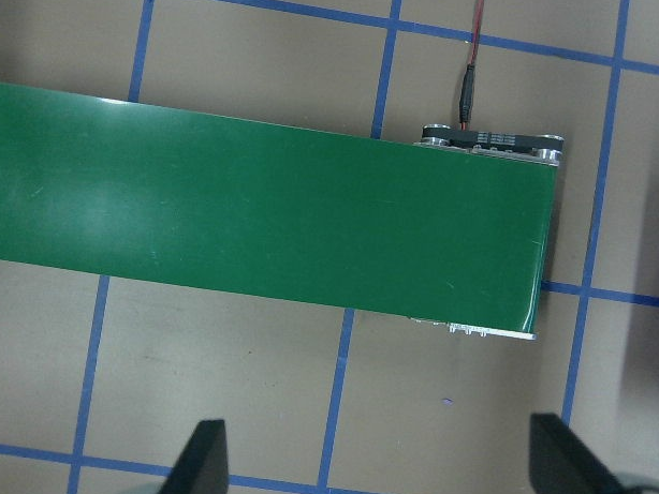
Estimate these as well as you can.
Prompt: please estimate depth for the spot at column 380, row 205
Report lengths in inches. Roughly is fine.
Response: 17in.

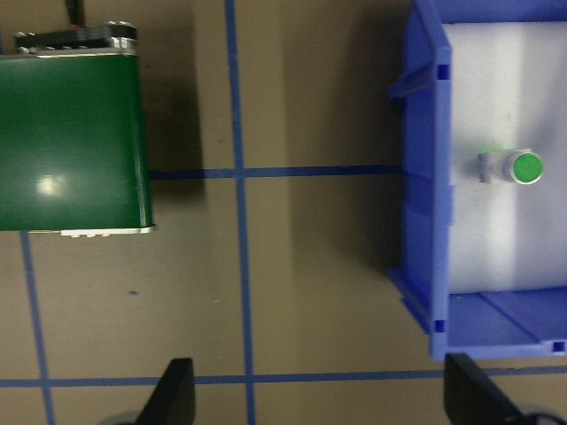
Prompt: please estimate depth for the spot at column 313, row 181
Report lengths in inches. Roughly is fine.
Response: 17in.

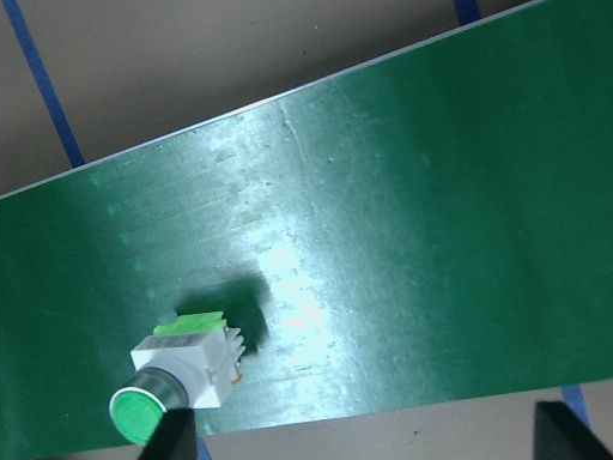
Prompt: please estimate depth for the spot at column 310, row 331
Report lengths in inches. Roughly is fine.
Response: 10in.

